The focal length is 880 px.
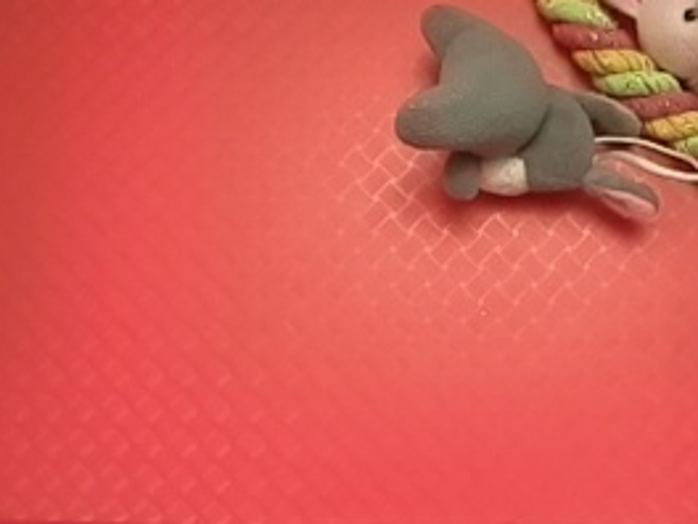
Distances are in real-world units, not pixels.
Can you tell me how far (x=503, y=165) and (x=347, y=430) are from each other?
0.10 meters

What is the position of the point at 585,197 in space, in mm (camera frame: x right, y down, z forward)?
(80, -23, 295)

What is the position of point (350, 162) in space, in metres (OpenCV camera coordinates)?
(0.000, -0.035, 0.308)

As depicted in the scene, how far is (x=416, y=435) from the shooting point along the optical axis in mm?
290

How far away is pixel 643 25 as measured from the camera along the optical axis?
0.934 ft

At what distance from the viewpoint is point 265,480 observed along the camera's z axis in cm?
29.4

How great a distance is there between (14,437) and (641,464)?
0.706 ft

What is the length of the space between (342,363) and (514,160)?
3.50 inches

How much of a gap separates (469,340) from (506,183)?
55 mm

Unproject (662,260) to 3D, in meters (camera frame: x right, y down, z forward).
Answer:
(0.105, -0.001, 0.288)

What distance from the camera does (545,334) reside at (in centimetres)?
29.0

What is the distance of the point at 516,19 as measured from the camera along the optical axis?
0.31m

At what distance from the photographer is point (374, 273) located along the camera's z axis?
301mm

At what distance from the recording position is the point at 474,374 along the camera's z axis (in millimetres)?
291

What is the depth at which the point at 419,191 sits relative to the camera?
0.30m

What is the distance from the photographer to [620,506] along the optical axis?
0.909 feet

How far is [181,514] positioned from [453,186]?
0.14m

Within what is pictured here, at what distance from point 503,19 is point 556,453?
0.15 meters
